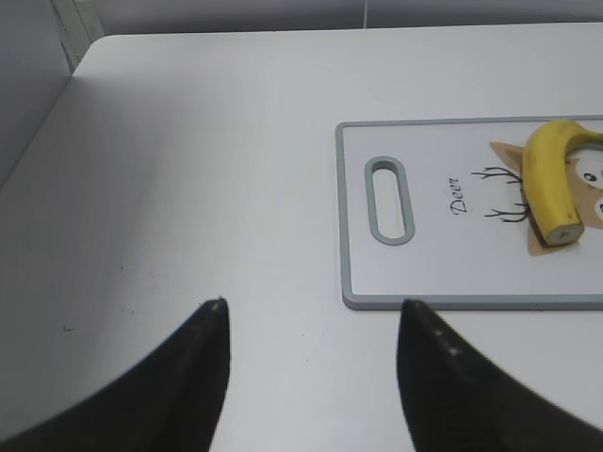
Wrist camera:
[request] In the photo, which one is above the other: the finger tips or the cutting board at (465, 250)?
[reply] The cutting board at (465, 250).
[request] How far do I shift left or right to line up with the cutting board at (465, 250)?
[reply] Right by 0.138m.
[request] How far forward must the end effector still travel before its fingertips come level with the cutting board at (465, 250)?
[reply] 0.271m.
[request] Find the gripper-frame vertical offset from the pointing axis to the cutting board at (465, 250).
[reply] Down by 0.103m.
